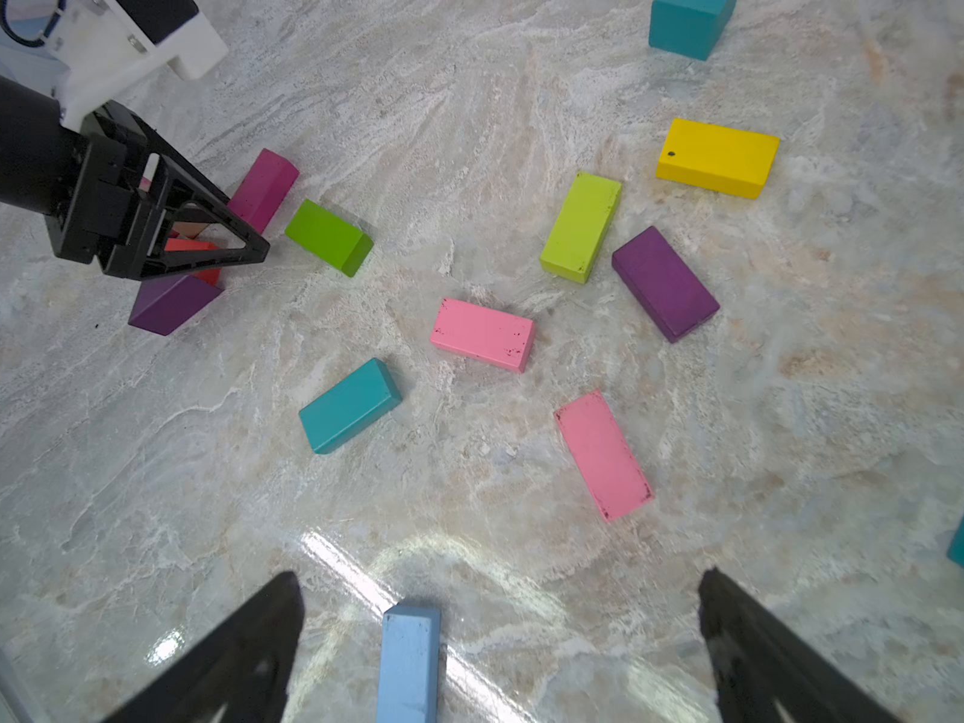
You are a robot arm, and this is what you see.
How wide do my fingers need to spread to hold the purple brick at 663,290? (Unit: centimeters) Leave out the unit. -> 3.3
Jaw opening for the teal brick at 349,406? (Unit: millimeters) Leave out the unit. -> 32
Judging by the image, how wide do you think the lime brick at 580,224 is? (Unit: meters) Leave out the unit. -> 0.031
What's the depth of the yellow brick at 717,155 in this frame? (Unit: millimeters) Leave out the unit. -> 239
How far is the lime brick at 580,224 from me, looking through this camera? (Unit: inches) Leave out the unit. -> 9.8
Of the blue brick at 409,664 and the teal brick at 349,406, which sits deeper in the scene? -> teal brick
